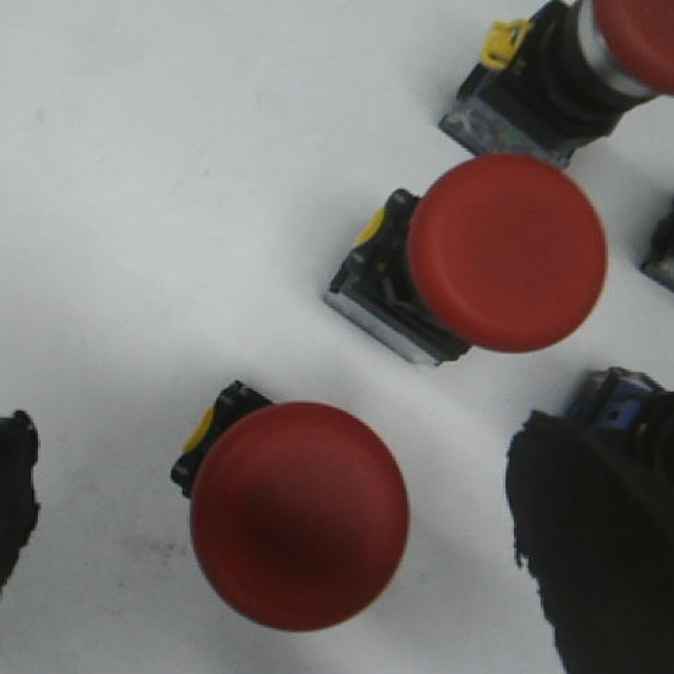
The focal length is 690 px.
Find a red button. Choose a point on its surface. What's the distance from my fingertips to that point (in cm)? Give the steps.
Where the fingertips would meet: at (277, 505), depth ≈ 11.6 cm
Red button: at (301, 506), depth ≈ 11.9 cm
Ahead = object depth - fingertip depth = 11.9 - 11.6 = 0.3 cm
Right of the fingertips ≈ 0.4 cm
Down from the fingertips ≈ 0.1 cm
Straight-line distance = √(ahead² + right² + down²) = √(0.3² + 0.4² + 0.1²) = 0.5 cm
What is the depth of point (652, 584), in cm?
7.9
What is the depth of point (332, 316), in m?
0.201
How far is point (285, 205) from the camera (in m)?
0.202
